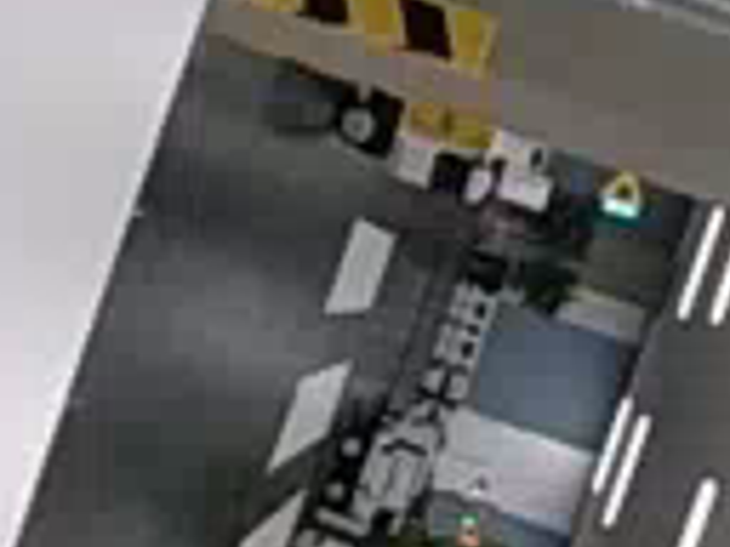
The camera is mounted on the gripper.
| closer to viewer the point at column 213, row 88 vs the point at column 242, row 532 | The point at column 213, row 88 |
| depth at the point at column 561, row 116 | 2.34 m |
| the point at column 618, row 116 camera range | 2.12 m |
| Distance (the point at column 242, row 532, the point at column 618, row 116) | 5.09 m |
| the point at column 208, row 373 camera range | 4.84 m |
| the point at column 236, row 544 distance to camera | 6.63 m |
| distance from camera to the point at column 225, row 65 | 3.72 m |
